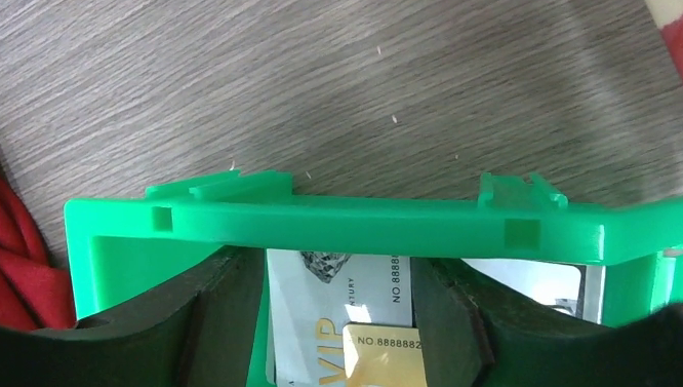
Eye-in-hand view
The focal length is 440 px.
Which has the lower depth value, pixel x=632, y=31 or pixel x=58, y=119? Answer: Pixel x=632, y=31
need distance pixel x=262, y=73 to pixel x=632, y=31 Answer: 0.137 m
how far is it pixel x=577, y=177 to pixel x=179, y=313 Answer: 0.139 m
Camera-to-pixel x=179, y=313 range? Answer: 0.079 m
Which is closer: pixel x=167, y=271, pixel x=262, y=73? Answer: Pixel x=167, y=271
Tell me the distance between the camera and pixel x=577, y=177. Answer: 0.156 m
